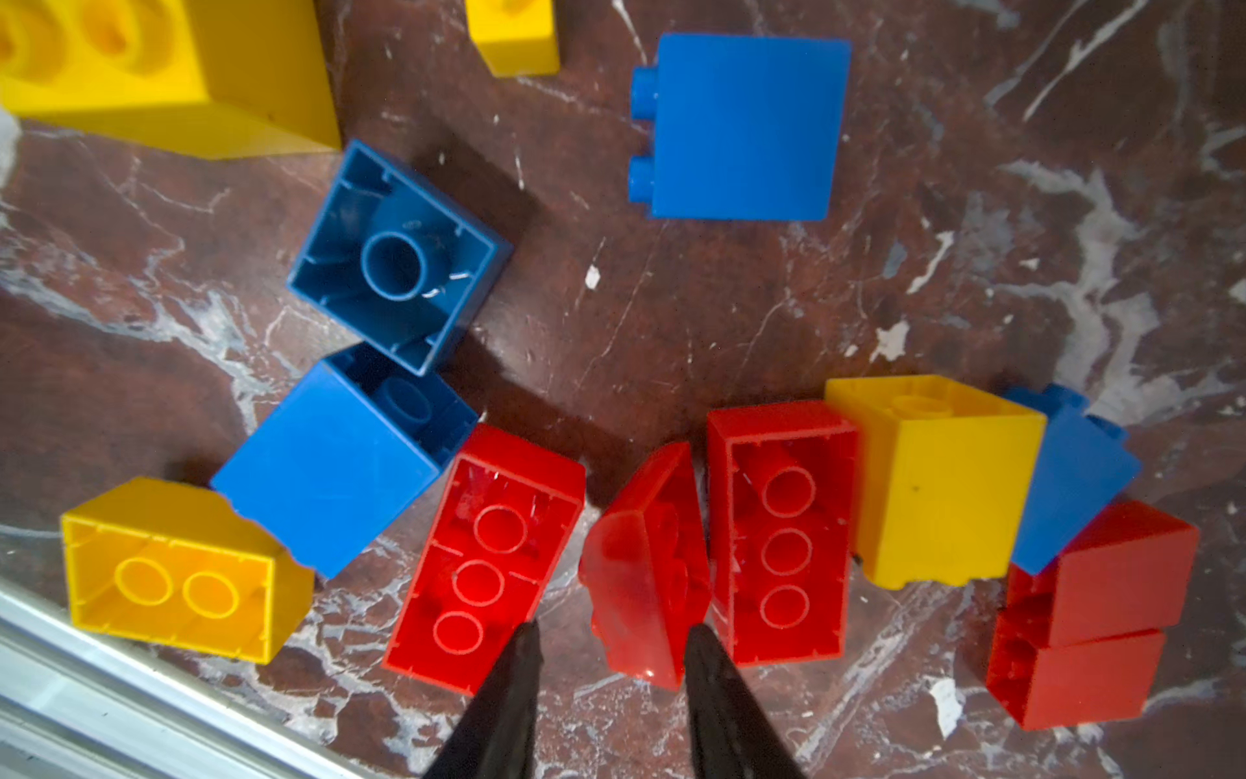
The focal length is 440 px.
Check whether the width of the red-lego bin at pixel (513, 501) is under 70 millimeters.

Yes

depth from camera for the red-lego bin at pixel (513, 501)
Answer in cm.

About 10.8 centimeters

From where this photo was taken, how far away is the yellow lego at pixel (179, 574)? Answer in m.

About 0.109 meters

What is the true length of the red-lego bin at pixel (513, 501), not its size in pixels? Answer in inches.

About 2.6 inches

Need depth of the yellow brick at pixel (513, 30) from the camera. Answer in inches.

About 3.2 inches

